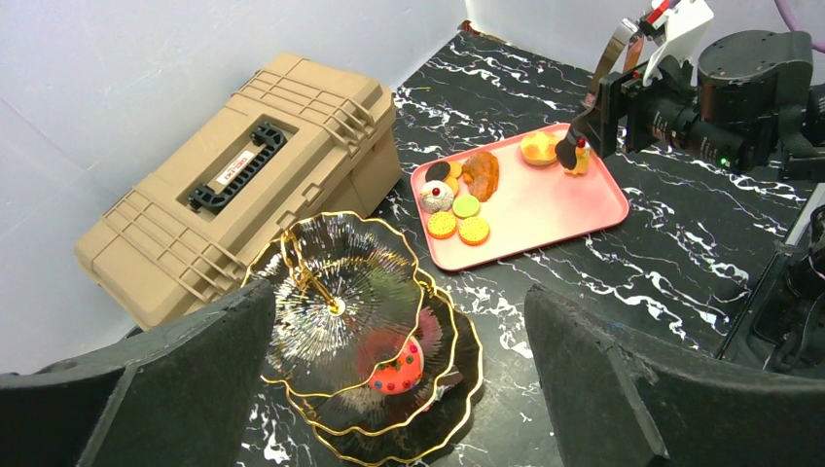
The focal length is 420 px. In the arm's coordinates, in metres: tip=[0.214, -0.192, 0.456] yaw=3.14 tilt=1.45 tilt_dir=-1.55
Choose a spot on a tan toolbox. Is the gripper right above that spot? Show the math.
Tan toolbox: at (290, 158)
Where the gripper would land: (468, 443)
Gap right in the image ≈ -0.188 m
Gap up in the image ≈ 0.308 m
Image right, in the arm's axes = (cos(yaw), sin(yaw)) = (cos(3.14), sin(3.14)) = (-1.000, 0.002)
Image up, in the arm's axes = (-sin(yaw), cos(yaw)) = (-0.002, -1.000)
Move = gap right * image right + gap up * image up = -0.188 * (-1.000, 0.002) + 0.308 * (-0.002, -1.000) = (0.187, -0.308) m
Target = tip + move = (0.214, -0.192) + (0.187, -0.308) = (0.401, -0.500) m
Length of the move = sqrt(0.187^2 + (-0.308)^2) = 0.360 m
Lined up (within 0.02 m)? 0.360 >= 0.02, so no
